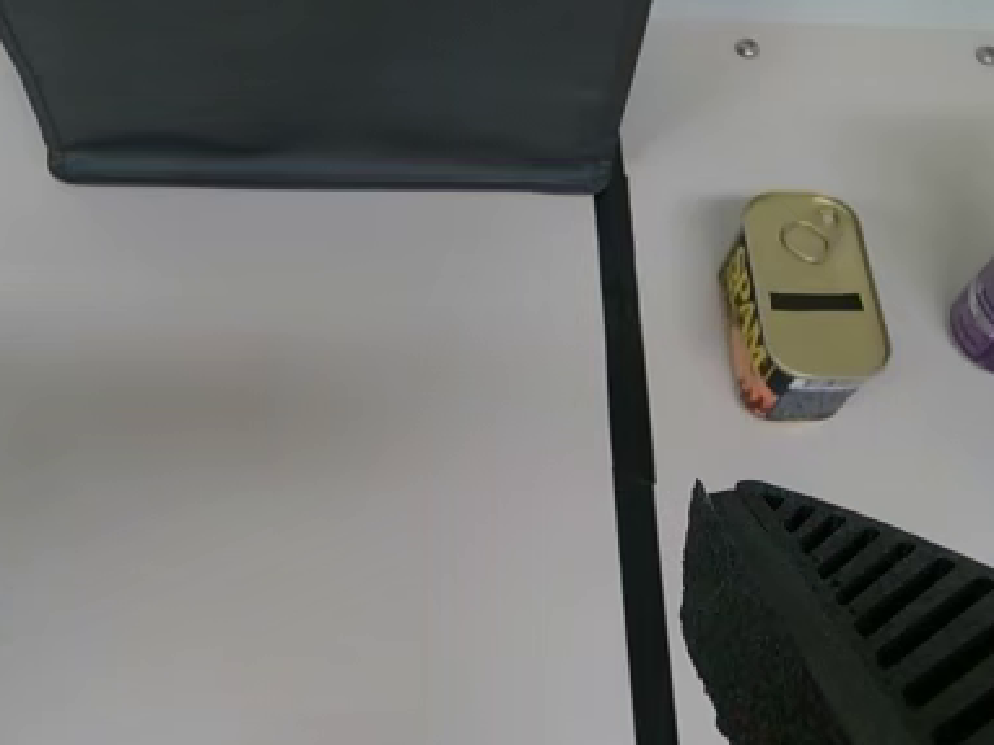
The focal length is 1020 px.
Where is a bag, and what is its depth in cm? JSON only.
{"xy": [232, 6], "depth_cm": 44.8}
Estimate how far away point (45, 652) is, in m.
0.44
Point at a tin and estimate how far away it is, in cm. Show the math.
Position in the image: (808, 330)
Edge pixels: (790, 194), (819, 417)
Size in the image = √((819 − 790)² + (417 − 194)²) = 225 px
Physical size ≈ 11.0 cm
Depth = focal length × physical size ÷ size in the image = 1020 × 11.0 ÷ 225 = 49.9 cm
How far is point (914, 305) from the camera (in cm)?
52.0
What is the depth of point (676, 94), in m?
0.58
